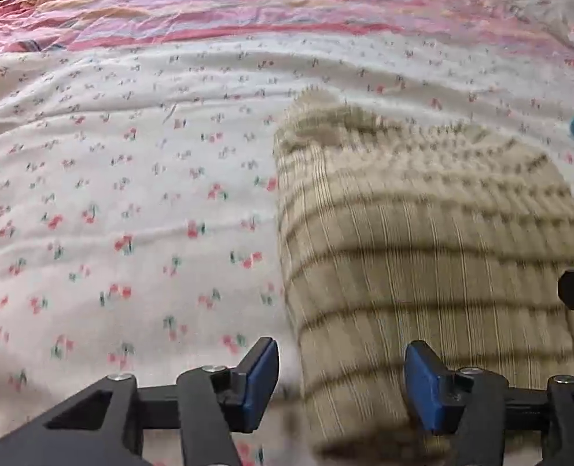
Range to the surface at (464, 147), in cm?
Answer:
28.7
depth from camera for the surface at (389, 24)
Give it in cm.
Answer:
63.0
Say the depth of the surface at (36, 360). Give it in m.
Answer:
0.190
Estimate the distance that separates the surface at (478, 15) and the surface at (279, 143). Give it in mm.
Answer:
738
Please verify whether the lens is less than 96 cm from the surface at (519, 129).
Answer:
yep
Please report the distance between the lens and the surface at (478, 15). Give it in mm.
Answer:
778
